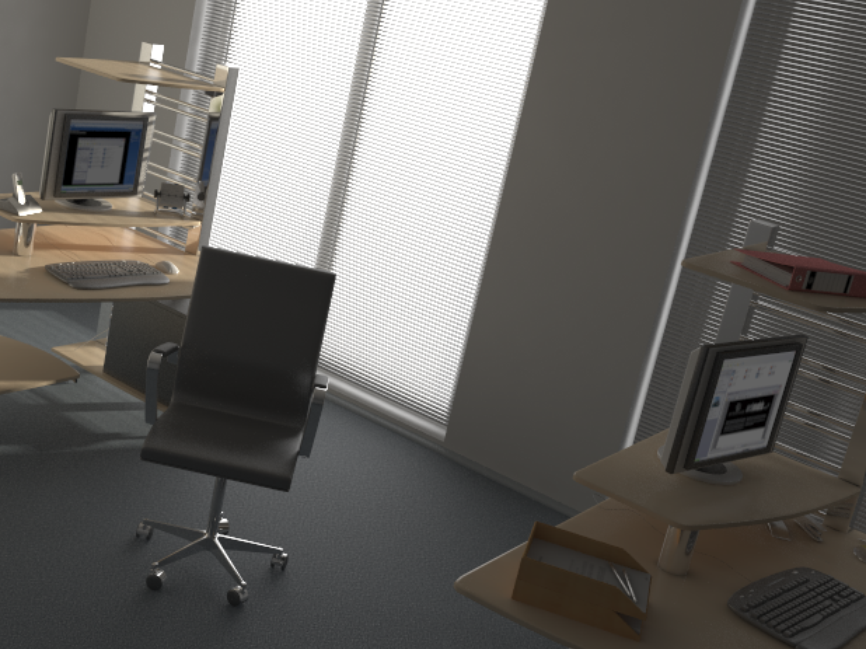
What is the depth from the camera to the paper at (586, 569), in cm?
304.3
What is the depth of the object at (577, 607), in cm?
305.3
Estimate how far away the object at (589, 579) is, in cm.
303.9
